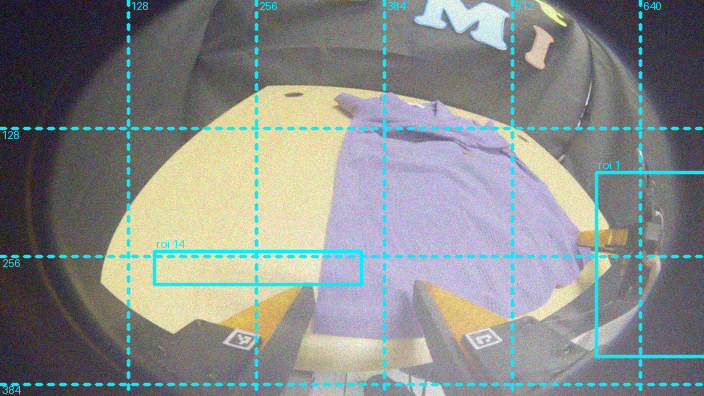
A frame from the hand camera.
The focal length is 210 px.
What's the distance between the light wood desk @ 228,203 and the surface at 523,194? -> 48.6 centimeters.
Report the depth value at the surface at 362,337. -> 13.3 centimeters.
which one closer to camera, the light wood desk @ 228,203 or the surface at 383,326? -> The surface at 383,326.
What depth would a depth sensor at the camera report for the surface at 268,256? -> 18.4 centimeters.
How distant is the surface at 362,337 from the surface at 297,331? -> 6.6 centimeters.
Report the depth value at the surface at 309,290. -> 13.7 centimeters.
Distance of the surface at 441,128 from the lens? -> 40.9 centimeters.
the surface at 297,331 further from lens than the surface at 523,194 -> No.
